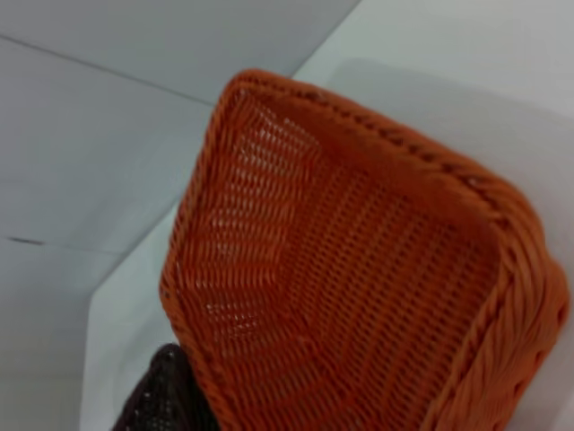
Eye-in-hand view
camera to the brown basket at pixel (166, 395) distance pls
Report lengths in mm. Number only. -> 385
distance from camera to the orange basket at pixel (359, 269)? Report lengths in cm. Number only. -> 37.1
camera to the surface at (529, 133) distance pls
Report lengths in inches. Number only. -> 11.6
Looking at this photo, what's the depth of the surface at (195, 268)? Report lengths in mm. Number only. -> 426
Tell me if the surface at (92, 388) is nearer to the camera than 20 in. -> no
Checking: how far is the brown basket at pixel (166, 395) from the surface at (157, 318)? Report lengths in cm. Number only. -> 28.6
